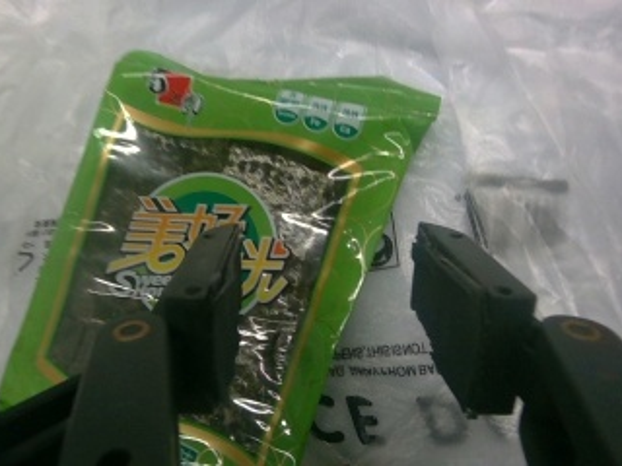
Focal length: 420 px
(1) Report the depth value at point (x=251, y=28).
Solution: about 16.9 cm
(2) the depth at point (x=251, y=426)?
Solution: about 11.9 cm
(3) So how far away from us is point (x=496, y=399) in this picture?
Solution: about 7.6 cm
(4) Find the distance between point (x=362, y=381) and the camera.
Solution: about 13.4 cm
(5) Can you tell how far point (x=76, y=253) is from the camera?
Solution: about 13.8 cm
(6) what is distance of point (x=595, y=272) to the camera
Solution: about 12.9 cm
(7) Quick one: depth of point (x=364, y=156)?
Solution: about 13.0 cm
